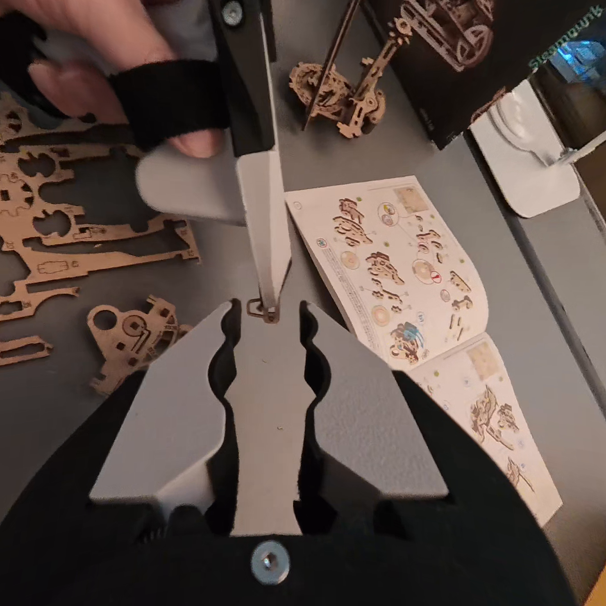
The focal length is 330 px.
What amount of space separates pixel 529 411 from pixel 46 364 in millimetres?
355

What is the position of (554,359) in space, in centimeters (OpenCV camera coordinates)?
(23.6, 5.7, 33.2)

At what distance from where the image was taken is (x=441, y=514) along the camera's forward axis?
0.06 m

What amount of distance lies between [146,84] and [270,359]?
0.14 meters

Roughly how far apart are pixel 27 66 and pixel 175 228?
87 mm

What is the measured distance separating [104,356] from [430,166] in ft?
1.04

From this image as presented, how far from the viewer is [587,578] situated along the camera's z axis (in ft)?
0.87

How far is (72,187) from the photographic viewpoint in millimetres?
176

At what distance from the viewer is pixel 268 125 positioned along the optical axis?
0.382 ft

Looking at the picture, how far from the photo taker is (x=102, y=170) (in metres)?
0.19

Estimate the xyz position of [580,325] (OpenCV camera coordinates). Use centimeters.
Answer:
(28.7, 2.7, 37.2)

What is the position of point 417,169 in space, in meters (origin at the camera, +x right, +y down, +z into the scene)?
(0.101, -0.118, 0.323)

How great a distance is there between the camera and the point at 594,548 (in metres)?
0.28

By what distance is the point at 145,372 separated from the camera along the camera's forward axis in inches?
3.51

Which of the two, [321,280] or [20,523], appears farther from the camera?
[321,280]

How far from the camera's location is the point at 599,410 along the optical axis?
0.34 metres

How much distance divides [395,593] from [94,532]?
0.05 metres

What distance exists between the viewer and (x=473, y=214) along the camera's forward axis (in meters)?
0.34

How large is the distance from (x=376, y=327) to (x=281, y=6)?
0.28m
